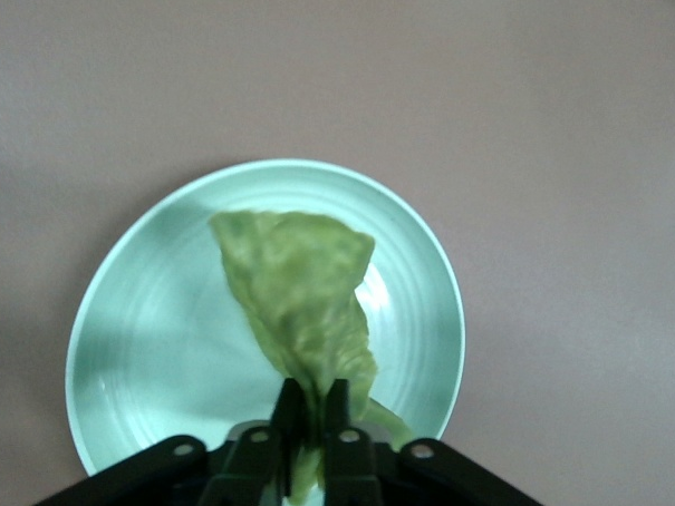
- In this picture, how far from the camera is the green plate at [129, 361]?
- 20 cm
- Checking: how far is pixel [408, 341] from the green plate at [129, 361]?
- 15 cm
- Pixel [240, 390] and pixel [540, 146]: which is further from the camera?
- pixel [540, 146]
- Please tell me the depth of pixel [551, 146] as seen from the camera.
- 31 cm
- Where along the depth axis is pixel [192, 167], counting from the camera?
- 22 cm
